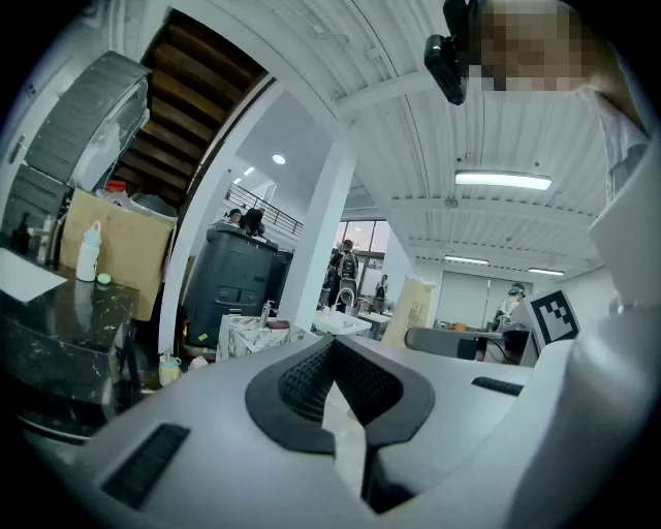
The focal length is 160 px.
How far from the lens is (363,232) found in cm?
742.7

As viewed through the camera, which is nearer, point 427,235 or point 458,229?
point 458,229

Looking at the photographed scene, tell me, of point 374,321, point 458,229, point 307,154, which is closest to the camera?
point 374,321

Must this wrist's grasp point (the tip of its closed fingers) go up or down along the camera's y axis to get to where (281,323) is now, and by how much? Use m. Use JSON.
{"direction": "down", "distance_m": 0.356}

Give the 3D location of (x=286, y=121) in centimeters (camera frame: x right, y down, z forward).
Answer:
(-139.8, -435.5, 373.8)

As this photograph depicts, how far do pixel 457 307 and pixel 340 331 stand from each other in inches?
230.53

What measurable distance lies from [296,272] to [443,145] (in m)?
2.185

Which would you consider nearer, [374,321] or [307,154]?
[374,321]

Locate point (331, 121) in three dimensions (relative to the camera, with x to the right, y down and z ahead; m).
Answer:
(-0.010, -1.452, 1.281)

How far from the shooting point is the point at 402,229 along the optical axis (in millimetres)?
3712

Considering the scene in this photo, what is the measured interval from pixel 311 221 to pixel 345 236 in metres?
6.646

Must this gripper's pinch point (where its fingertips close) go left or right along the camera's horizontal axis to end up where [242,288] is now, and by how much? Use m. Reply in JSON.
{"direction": "left", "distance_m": 0.698}

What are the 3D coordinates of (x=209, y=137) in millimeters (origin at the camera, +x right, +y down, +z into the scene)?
(-1349, -1371, 1169)

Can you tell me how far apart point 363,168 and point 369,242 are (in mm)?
5403

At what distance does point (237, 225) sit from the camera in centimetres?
100.5

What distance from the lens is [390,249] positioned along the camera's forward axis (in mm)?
6423

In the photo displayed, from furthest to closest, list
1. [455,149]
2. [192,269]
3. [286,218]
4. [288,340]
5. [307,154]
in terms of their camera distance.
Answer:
[286,218] → [307,154] → [455,149] → [192,269] → [288,340]

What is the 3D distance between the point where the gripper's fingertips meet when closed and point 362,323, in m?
1.744

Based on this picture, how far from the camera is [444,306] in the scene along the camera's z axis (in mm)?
5034

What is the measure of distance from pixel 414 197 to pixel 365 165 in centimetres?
127.1

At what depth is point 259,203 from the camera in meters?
6.033

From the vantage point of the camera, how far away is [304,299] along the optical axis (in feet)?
3.958

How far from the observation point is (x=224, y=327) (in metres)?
0.698

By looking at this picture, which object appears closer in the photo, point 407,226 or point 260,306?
point 260,306

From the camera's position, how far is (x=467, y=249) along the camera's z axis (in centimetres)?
358.6

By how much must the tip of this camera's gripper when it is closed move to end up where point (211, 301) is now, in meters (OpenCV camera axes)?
(-0.848, 0.217, 0.802)

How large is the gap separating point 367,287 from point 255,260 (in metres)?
6.055
